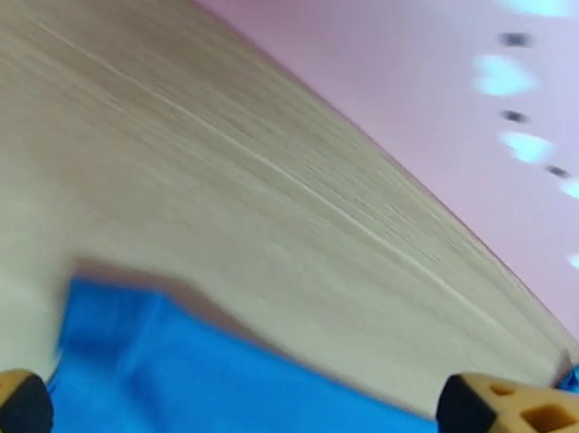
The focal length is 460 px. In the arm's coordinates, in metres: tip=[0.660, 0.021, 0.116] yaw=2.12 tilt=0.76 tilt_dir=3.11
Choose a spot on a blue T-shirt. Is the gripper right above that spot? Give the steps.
Blue T-shirt: pixel (174, 411)
Spot straight below the gripper: (136, 330)
Error right in the image ≈ 0.015 m
Error up in the image ≈ -0.039 m
Image right, in the arm's axes = (cos(yaw), sin(yaw)) = (cos(2.12), sin(2.12)) = (-0.522, 0.853)
Image up, in the arm's axes = (-sin(yaw), cos(yaw)) = (-0.853, -0.522)
Move = error right × image right + error up × image up = 0.015 × (-0.522, 0.853) + (-0.039) × (-0.853, -0.522) = (0.025, 0.033) m
Goal = tip + move = (0.660, 0.021) + (0.025, 0.033) = (0.685, 0.054) m
Length of the move = √(0.025² + 0.033²) = 0.041 m
Lined up (within 0.02 m)? 0.041 ≥ 0.02, so no
